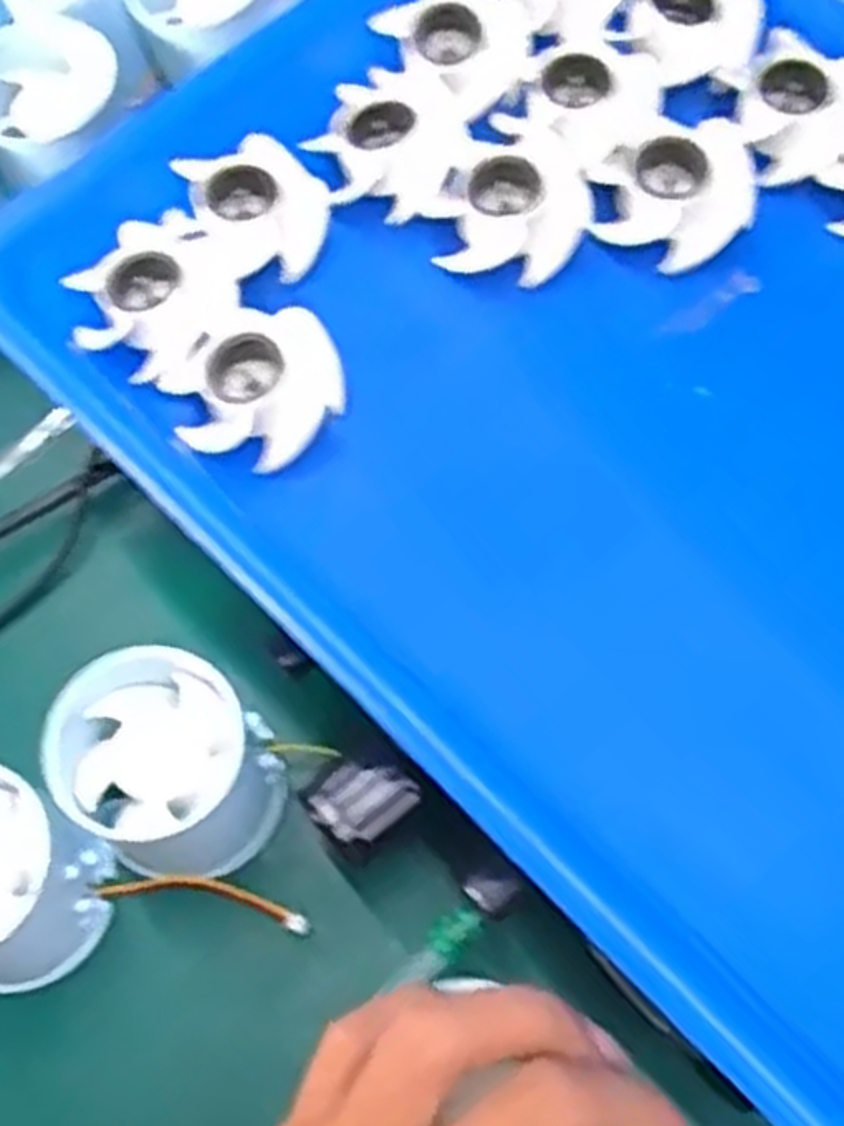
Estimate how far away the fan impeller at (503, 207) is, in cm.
34.0
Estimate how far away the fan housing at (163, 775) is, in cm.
34.4
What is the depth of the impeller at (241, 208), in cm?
34.8
